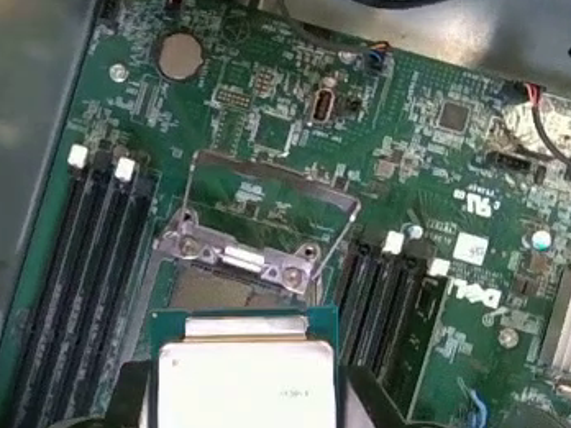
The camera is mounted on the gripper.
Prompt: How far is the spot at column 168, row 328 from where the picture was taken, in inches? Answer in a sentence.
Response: The camera is separated from the spot at column 168, row 328 by 5.8 inches.

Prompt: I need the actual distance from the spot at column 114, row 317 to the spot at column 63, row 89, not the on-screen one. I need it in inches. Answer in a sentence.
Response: The distance from the spot at column 114, row 317 to the spot at column 63, row 89 is 4.0 inches.

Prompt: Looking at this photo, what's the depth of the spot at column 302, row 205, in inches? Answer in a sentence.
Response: The range from the camera to the spot at column 302, row 205 is 11.4 inches.

